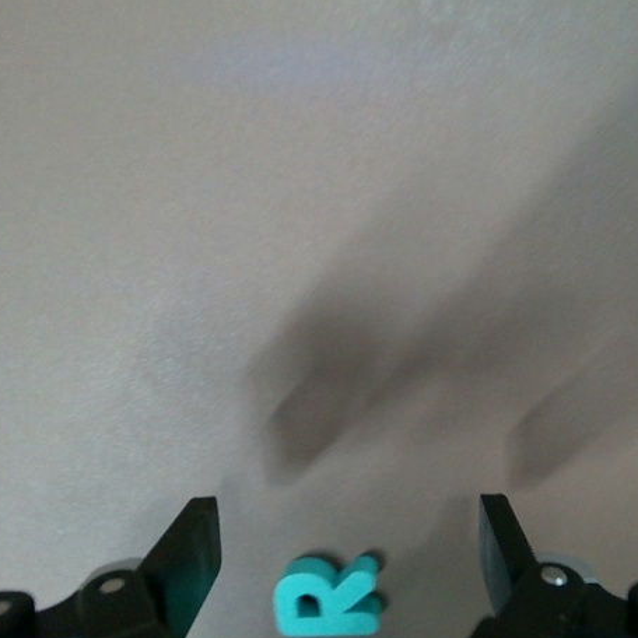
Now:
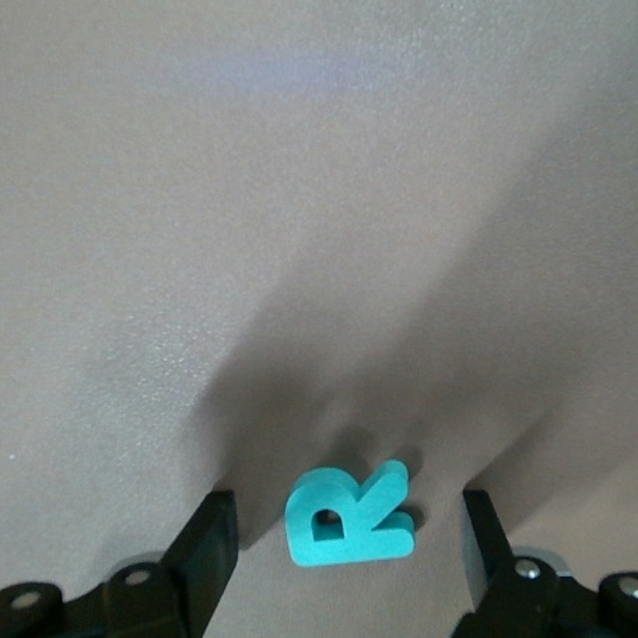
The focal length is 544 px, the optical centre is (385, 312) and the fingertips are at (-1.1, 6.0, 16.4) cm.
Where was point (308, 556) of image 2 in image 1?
[291, 628]
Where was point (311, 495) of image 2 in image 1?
[296, 583]
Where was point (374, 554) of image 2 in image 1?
[344, 631]
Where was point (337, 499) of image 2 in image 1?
[317, 587]
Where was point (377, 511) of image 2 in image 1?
[349, 597]
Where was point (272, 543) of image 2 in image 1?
[262, 616]
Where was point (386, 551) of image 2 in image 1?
[355, 630]
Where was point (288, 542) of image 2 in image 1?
[276, 617]
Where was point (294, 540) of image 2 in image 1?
[280, 616]
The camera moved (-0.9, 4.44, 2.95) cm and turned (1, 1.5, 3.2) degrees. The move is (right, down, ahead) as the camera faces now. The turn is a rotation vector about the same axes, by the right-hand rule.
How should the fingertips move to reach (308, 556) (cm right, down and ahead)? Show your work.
Same point in image 1: (291, 628)
Lens distortion: small
Corrected for the turn = (291, 628) rotated by (-1, -1.5, -3.2) degrees = (294, 648)
Parallax in y = 648 - 556 = 92 px
Pixels from centre = 648 - 312 = 336 px
Depth = (focal length * move down - pixels from centre * move ahead) / parallax = (544 * 4.44 - 336 * 2.95) / 92 = (2415.36 - 991.2) / 92 = 1424.16 / 92 = 15.5 cm
Right of the camera = (x - centre x) * depth / focal length = (308 - 385) * 15.5 / 544 = -2.2 cm
Down from the camera = (y - centre y) * depth / focal length = (556 - 312) * 15.5 / 544 = 7.0 cm
Offset = (right, down, depth) - fingertips = (-2.2, 7.0, 15.5) - (-1.1, 6.0, 16.4) = (-1.1, 1.0, -0.9) cm
Would the fingertips close on that exact spot? yes
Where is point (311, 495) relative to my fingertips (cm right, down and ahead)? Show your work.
Same point in image 1: (296, 583)
Lens distortion: small
Corrected for the turn = (296, 583) rotated by (-1, -1.5, -3.2) degrees = (296, 601)
Parallax in y = 601 - 495 = 106 px
Pixels from centre = 601 - 312 = 289 px
Depth = (focal length * move down - pixels from centre * move ahead) / parallax = (544 * 4.44 - 289 * 2.95) / 106 = (2415.36 - 852.55) / 106 = 1562.81 / 106 = 14.7 cm
Right of the camera = (x - centre x) * depth / focal length = (311 - 385) * 14.7 / 544 = -2.0 cm
Down from the camera = (y - centre y) * depth / focal length = (495 - 312) * 14.7 / 544 = 4.9 cm
Offset = (right, down, depth) - fingertips = (-2.0, 4.9, 14.7) - (-1.1, 6.0, 16.4) = (-0.9, -1.1, -1.7) cm
Would the fingertips close on that exact spot? maybe
